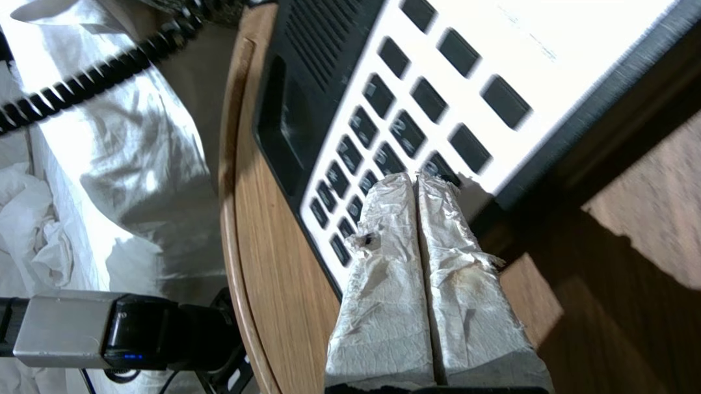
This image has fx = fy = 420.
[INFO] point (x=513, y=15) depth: 4.3 inches
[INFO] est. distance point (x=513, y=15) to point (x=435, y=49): 1.0 inches
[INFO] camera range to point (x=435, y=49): 5.1 inches
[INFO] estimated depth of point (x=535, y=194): 4.6 inches
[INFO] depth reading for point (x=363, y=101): 6.3 inches
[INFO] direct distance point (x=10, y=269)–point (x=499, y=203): 57.4 inches
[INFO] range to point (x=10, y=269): 46.8 inches
